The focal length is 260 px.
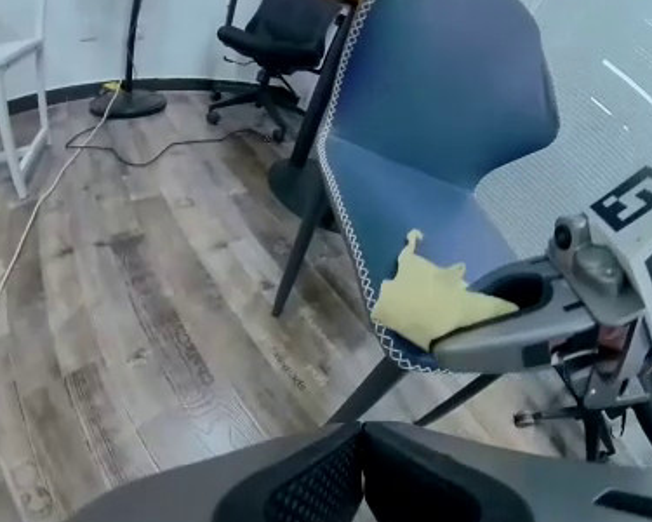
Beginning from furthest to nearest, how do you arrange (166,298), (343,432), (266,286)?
(266,286) → (166,298) → (343,432)

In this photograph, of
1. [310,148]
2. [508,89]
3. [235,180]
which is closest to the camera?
[508,89]

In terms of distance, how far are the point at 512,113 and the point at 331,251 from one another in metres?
0.629

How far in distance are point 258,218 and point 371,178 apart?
580mm

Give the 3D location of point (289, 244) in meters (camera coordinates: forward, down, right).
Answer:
(0.831, -0.052, -0.115)

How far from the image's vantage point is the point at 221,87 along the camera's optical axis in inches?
57.64

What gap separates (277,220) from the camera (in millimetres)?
893

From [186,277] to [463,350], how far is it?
2.127 ft

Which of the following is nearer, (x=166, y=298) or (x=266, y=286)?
(x=166, y=298)

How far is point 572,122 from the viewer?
2.453 ft

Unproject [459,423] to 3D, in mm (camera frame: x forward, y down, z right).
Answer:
(581, 445, 364)

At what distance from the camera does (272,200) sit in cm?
96.1

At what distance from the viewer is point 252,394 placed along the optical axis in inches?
19.19

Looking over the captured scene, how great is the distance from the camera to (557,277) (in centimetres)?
14.3

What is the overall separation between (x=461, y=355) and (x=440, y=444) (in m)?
0.084

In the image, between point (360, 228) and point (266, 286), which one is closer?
point (360, 228)

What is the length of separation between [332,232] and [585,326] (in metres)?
0.868

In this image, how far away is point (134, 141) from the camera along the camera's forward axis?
941 mm

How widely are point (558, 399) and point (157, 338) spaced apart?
4.699 ft

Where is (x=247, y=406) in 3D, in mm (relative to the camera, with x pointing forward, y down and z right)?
(467, 283, -161)

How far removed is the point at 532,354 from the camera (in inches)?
4.60

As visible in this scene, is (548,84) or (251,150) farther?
(251,150)

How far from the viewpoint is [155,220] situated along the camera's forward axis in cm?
71.6
